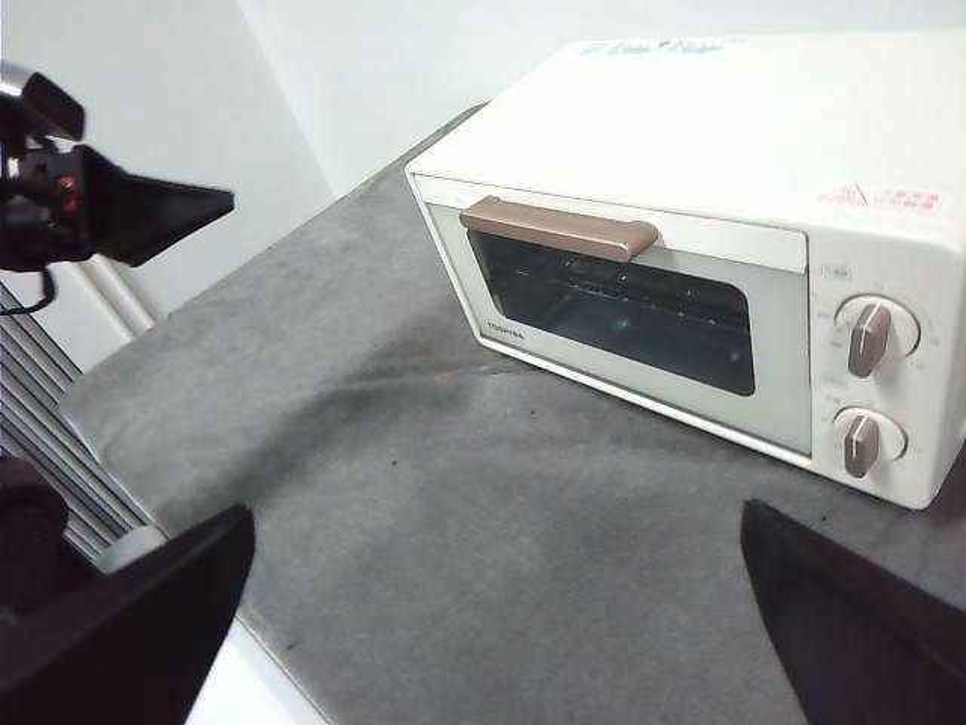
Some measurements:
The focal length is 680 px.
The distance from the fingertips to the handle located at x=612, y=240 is 0.276 m.
